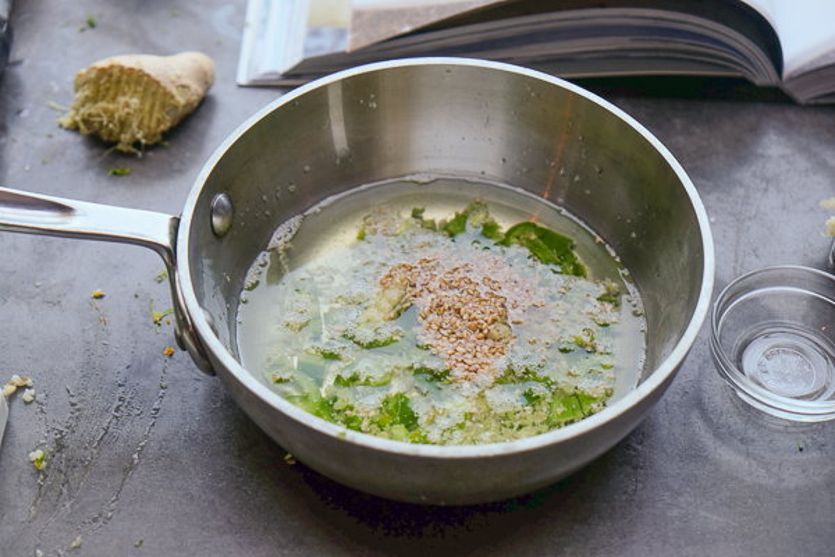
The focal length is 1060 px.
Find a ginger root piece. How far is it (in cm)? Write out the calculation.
Pixel: (138, 96)
Edge pixels: (59, 121), (213, 73)
Size in the image = √((213 - 59)² + (121 - 73)²) = 161 px
True size ≈ 7.5 cm
Depth = focal length × true size / size in the image = 1060 × 7.5 / 161 = 49.4 cm
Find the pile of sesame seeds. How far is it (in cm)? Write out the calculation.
Pixel: (466, 309)
Edge pixels: (401, 263), (514, 343)
Size in the image = √((514 - 401)² + (343 - 263)²) = 138 px
True size ≈ 5.6 cm
Depth = focal length × true size / size in the image = 1060 × 5.6 / 138 = 43.0 cm
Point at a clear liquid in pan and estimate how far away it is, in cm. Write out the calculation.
Pixel: (441, 318)
Edge pixels: (244, 298), (645, 337)
Size in the image = √((645 - 244)² + (337 - 298)²) = 403 px
True size ≈ 16.2 cm
Depth = focal length × true size / size in the image = 1060 × 16.2 / 403 = 42.6 cm
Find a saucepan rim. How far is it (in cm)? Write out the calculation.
Pixel: (444, 450)
Edge pixels: (181, 270), (707, 300)
Size in the image = √((707 - 181)² + (300 - 270)²) = 527 px
True size ≈ 17.1 cm
Depth = focal length × true size / size in the image = 1060 × 17.1 / 527 = 34.4 cm
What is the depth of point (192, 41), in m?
0.545
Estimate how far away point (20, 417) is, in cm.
40.4
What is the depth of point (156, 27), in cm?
55.2
